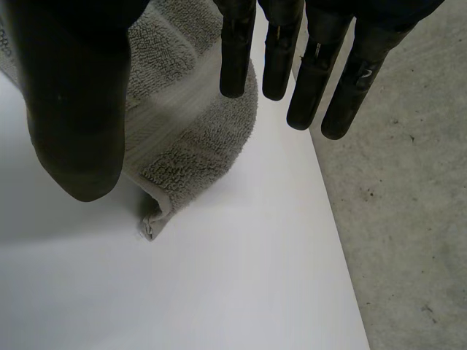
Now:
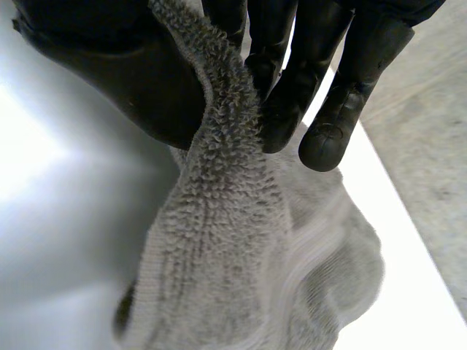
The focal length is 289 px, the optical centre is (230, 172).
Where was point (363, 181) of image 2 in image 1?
[290, 167]
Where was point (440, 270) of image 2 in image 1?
[351, 272]
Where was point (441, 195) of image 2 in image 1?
[367, 196]
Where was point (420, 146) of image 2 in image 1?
[357, 141]
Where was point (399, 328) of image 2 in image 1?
[293, 333]
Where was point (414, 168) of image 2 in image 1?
[347, 164]
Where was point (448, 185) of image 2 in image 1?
[375, 187]
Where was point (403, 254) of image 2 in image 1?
[317, 252]
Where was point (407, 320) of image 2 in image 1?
[304, 324]
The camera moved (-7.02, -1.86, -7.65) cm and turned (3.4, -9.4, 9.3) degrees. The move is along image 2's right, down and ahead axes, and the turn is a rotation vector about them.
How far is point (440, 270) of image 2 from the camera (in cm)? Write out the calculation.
In image 1: (351, 272)
Lens distortion: small
With the camera's turn undone = (351, 272) rotated by (-3.4, 9.4, -9.3) degrees = (433, 275)
Shift in x = 433 - 440 = -7 px, too small to triangulate
Depth: about 55.3 cm
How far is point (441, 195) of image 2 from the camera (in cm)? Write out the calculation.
In image 1: (367, 196)
Lens distortion: small
With the camera's turn undone = (367, 196) rotated by (-3.4, 9.4, -9.3) degrees = (435, 188)
Shift in y = 188 - 195 = -7 px, too small to triangulate
Depth: about 55.4 cm
